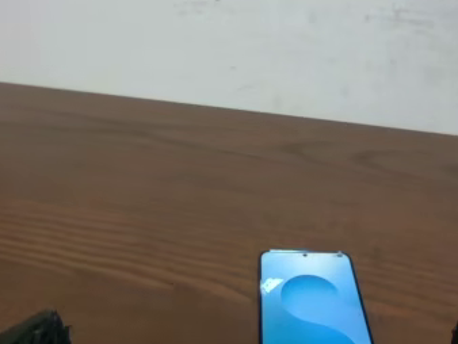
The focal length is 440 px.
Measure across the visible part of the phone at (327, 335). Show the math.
Actual span ≈ 7.4 cm
Opposite edges: (261, 337), (371, 335)
Span in pixels = sqrt((371 - 261)^2 + (337 - 335)^2) = 110 px
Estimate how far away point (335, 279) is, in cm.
34.1
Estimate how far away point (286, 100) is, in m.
0.615
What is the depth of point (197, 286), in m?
0.336
